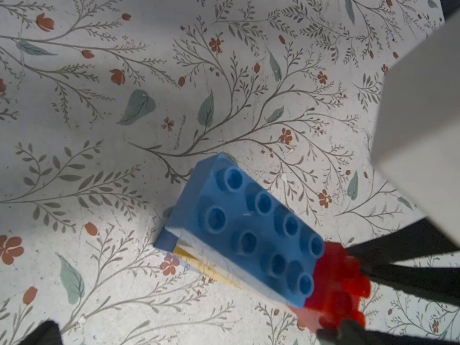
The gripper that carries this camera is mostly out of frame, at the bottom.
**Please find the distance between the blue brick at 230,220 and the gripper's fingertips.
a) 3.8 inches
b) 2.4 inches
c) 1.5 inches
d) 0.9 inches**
c) 1.5 inches

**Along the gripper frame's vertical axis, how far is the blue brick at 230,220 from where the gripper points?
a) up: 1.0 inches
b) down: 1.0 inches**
a) up: 1.0 inches

